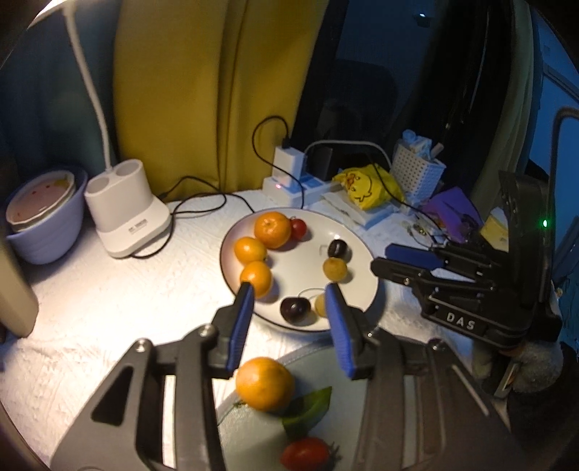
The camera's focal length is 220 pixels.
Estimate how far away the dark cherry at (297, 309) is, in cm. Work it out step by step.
Physical size ≈ 2.8 cm
Edges: (279, 311), (310, 309)
Size in pixels = sqrt((310 - 279)^2 + (311 - 309)^2) = 31 px
Distance from the camera = focal length * physical size / size in pixels = 220 * 2.8 / 31 = 19.9 cm
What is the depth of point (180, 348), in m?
0.07
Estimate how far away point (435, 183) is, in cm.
43.5
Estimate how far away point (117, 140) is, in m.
0.22
